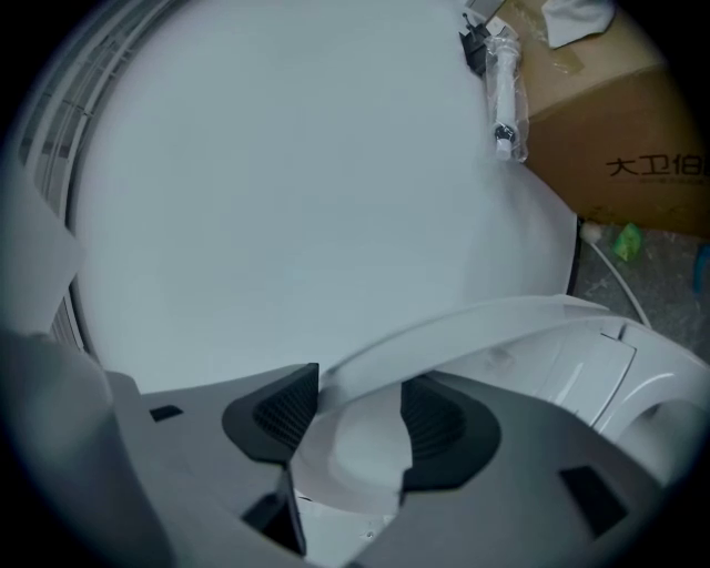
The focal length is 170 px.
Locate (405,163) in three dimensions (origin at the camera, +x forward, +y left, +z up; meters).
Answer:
(0.263, -0.086, 0.224)

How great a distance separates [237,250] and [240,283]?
0.064 m

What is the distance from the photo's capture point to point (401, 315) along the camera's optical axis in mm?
329

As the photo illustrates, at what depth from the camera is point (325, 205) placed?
0.269 metres

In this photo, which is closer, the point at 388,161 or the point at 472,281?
the point at 388,161

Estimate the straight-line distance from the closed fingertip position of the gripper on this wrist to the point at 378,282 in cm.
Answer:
21.5

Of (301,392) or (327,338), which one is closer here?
(301,392)

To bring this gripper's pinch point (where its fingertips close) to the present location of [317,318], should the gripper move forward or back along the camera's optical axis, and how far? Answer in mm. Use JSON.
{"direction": "forward", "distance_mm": 208}

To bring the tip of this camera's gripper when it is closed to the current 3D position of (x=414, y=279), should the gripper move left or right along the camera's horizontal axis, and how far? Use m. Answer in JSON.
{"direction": "right", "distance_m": 0.115}

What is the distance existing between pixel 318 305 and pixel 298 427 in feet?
0.811

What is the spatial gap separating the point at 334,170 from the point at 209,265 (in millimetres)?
303

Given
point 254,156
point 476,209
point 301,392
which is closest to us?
point 301,392

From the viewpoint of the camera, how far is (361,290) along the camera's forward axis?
30.9 cm

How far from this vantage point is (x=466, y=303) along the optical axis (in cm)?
33.9

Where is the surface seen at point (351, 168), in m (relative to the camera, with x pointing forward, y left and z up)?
(0.258, 0.013, 0.204)

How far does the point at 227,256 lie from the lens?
0.269m

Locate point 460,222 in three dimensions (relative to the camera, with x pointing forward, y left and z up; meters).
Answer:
(0.298, -0.207, 0.127)

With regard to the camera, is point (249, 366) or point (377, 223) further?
point (249, 366)

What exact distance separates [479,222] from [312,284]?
14.55 inches

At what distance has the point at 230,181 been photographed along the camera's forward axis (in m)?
0.237

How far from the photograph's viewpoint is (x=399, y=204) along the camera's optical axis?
281 mm

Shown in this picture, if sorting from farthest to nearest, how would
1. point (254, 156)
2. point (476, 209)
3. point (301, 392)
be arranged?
point (476, 209)
point (254, 156)
point (301, 392)

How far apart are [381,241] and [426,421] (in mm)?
270

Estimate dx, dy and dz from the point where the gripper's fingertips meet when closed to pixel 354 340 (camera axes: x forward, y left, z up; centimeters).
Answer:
(22.6, 0.2, -6.0)

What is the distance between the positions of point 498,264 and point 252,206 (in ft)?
1.755

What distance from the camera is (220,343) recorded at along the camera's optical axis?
1.007 feet

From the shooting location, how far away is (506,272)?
335 mm
